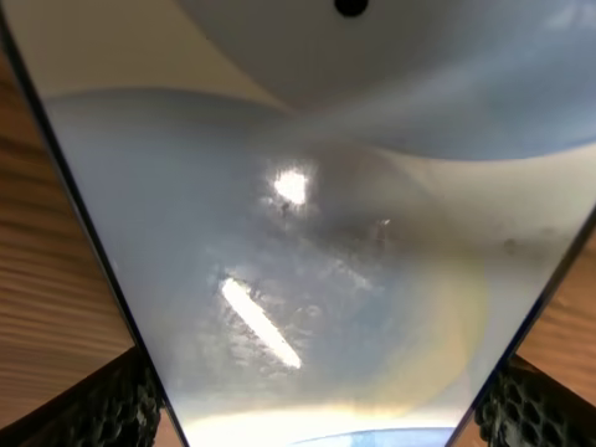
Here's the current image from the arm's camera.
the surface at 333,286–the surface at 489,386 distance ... 1.9 inches
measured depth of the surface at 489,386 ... 3.5 inches
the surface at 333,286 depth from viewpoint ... 2.9 inches
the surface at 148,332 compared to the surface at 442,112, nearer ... the surface at 442,112
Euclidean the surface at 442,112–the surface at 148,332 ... 2.7 inches
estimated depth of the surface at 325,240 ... 2.7 inches
